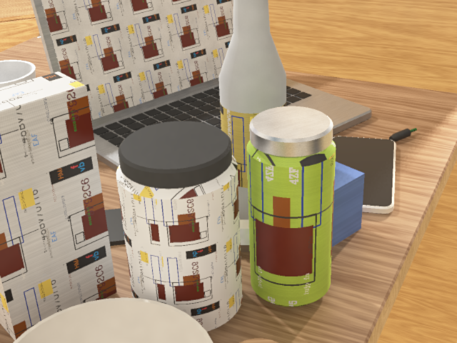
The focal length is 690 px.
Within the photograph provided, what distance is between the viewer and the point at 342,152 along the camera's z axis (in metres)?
0.756

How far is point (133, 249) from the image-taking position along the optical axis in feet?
1.620

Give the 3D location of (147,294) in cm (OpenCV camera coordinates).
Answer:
(-6.0, 9.0, 50.5)

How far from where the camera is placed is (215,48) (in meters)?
0.929

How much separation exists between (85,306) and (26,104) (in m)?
0.149

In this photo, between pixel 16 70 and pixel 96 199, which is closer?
pixel 96 199

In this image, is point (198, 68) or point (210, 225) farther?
point (198, 68)

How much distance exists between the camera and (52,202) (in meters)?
0.496

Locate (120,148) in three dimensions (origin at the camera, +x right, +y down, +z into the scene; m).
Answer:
(-0.076, -0.016, 0.482)

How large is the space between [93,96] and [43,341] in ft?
1.337

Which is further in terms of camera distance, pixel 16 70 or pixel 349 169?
pixel 16 70

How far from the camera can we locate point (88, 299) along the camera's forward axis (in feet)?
1.809

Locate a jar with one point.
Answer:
[182, 219]

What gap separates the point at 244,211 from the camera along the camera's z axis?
2.119 feet

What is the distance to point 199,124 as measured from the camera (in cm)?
51.1

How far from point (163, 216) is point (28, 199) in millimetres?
100

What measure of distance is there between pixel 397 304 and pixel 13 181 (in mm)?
950

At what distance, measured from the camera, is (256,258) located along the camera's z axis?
0.533 meters
